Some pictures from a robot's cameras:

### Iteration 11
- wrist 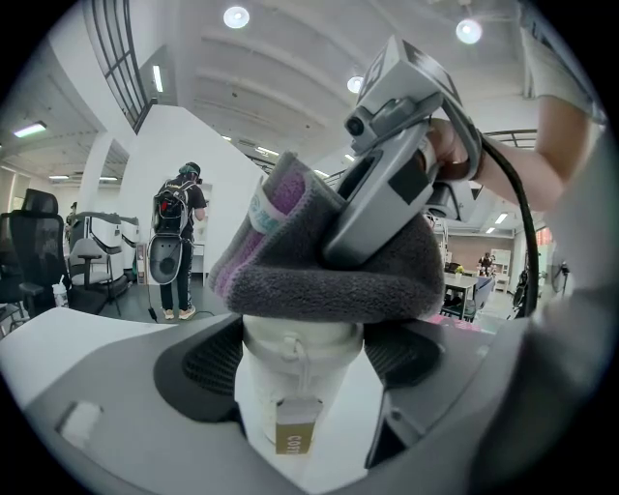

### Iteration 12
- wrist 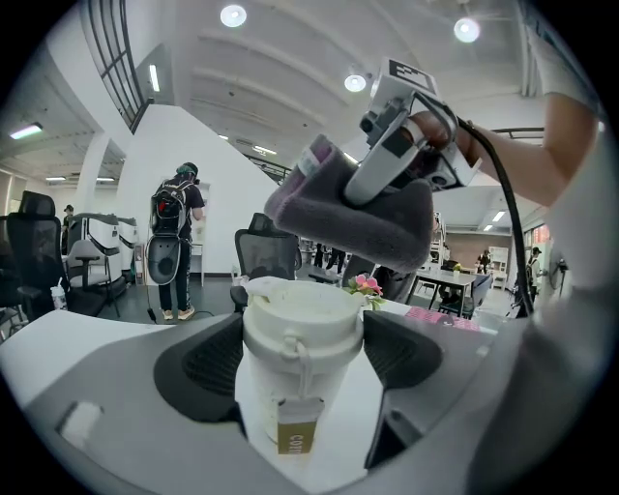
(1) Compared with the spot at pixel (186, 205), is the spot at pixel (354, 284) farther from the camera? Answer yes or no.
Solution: no
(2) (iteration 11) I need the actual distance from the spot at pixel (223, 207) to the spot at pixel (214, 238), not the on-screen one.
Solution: approximately 0.66m
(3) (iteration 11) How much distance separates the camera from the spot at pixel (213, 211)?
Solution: approximately 2.56m
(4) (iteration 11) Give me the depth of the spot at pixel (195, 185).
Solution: approximately 1.20m
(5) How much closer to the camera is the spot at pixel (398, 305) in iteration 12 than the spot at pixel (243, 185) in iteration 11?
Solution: 2.39m
